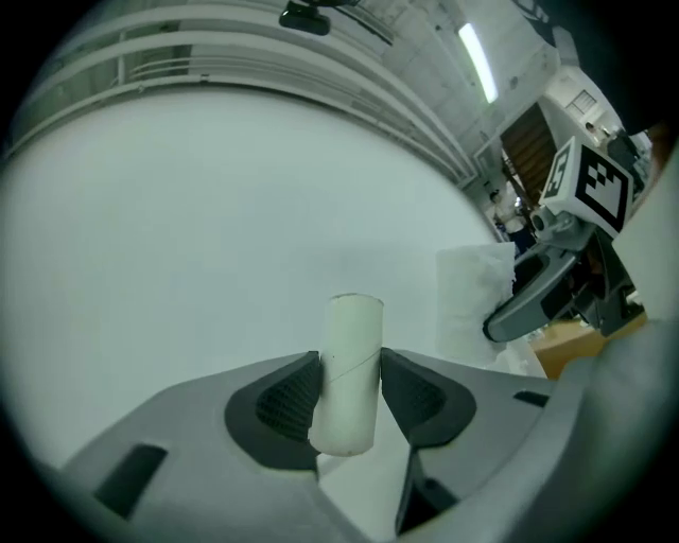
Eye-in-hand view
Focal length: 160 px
Operator: If I drew a straight line from point [291, 206] to the bare cardboard tube at [347, 371], how long would it be?
Robot: Approx. 333 mm.
Operator: What depth would a depth sensor at the camera report for the bare cardboard tube at [347, 371]?
Robot: Approx. 91 mm.
Operator: Point [378, 211] from point [432, 208], distance?
Robot: Approx. 561 mm.
Operator: what depth is point [285, 213] at
Robot: Approx. 310 mm.
Operator: Which one is less deep in the scene, point [432, 208] or point [291, 206]?
Robot: Point [291, 206].
Operator: How far back from the lens is point [345, 144]?
Robot: Approx. 678 mm.
Operator: When you look at this photo, can you tell me which of the two, point [378, 211] or point [429, 308], is positioned farther away from the camera that took it?
Robot: Point [378, 211].
